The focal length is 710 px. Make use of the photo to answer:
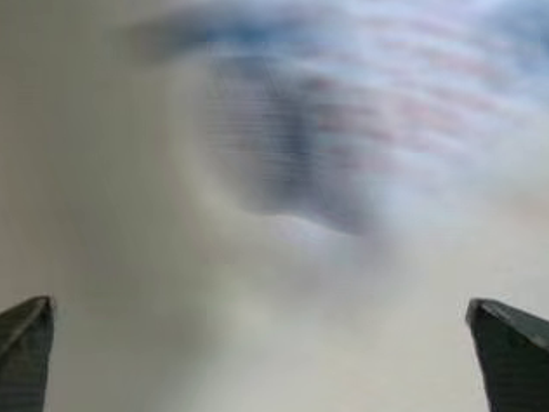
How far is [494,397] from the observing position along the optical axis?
0.105 m

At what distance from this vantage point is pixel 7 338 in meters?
0.086

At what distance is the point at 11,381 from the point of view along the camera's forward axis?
0.082 metres

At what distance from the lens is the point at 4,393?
3.14 inches

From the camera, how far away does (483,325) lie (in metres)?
0.109
